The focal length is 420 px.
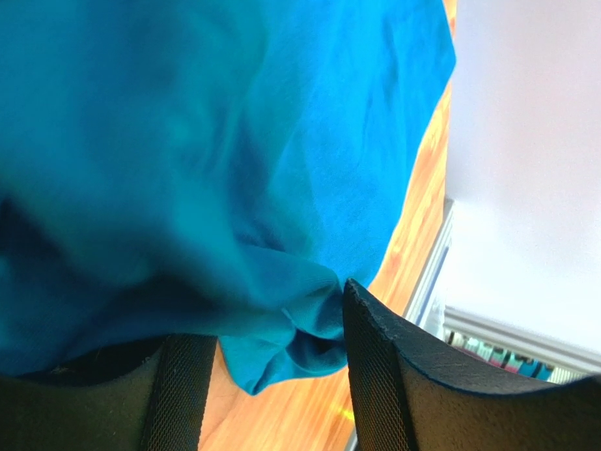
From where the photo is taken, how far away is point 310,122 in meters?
0.150

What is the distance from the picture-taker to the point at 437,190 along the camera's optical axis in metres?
0.473

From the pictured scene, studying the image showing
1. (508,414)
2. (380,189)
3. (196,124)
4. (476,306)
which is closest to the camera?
(508,414)

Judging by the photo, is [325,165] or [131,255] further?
[325,165]

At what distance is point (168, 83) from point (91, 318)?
58 mm

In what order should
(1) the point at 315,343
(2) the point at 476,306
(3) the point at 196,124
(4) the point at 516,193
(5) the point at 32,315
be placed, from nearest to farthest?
(5) the point at 32,315 → (3) the point at 196,124 → (1) the point at 315,343 → (4) the point at 516,193 → (2) the point at 476,306

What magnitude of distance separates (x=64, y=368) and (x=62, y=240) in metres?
0.030

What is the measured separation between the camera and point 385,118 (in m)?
0.205

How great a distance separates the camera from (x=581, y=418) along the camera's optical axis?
0.120 ft

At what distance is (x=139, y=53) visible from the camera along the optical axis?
96 mm

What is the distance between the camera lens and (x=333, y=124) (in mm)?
160

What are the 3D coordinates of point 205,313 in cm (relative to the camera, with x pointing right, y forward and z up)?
(-2.5, 11.1, -2.4)

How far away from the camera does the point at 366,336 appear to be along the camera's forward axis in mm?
105

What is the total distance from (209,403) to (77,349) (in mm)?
91

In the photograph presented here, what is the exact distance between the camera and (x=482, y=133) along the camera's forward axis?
500 millimetres

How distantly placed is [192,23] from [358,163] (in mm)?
92

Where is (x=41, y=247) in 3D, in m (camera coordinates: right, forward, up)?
(-0.055, 0.087, -0.005)

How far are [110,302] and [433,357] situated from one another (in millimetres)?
71

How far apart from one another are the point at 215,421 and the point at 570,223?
0.534 m

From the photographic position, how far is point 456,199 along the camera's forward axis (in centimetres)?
59.6

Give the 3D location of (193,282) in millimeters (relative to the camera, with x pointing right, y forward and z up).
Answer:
(-27, 105, -14)

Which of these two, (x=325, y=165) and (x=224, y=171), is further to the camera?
(x=325, y=165)

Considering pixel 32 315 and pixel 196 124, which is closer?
pixel 32 315
